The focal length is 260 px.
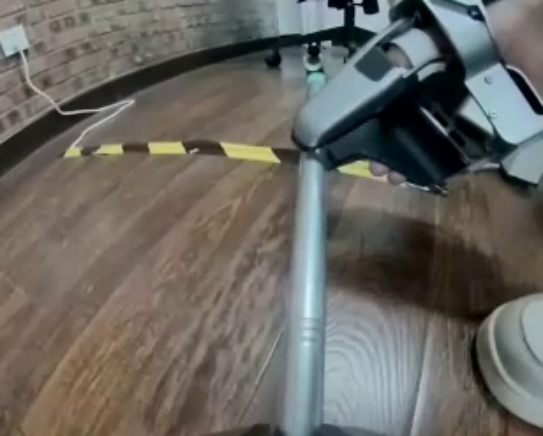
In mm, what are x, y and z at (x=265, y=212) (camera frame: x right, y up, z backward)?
(-7, 6, -289)

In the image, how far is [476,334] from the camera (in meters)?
0.146

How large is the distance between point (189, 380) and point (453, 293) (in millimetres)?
216

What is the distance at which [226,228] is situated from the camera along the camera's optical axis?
27.5cm

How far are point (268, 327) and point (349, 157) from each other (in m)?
0.141

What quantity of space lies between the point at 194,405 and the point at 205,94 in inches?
33.96

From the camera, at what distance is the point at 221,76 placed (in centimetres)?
109.4

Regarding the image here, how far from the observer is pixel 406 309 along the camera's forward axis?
17.6 cm

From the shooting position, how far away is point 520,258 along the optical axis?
20.8 centimetres

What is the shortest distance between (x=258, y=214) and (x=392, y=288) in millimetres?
156

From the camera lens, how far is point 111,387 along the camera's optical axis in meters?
0.150

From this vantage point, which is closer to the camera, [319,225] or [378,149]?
[319,225]

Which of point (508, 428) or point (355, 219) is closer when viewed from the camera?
point (508, 428)

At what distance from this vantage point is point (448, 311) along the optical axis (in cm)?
17.0

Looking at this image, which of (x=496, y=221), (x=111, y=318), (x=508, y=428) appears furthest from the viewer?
(x=496, y=221)

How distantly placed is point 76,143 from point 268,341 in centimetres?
79.8

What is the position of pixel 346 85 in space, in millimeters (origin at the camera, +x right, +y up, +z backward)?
(43, 81, -157)

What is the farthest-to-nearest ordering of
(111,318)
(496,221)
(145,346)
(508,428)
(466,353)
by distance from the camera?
(496,221), (111,318), (145,346), (466,353), (508,428)

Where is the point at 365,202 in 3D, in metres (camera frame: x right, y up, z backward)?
(0.103, 0.020, -0.288)

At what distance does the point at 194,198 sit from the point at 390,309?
0.255 m

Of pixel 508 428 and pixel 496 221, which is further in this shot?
pixel 496 221

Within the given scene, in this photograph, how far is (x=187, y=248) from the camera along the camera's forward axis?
0.259 meters

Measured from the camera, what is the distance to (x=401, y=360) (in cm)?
14.4
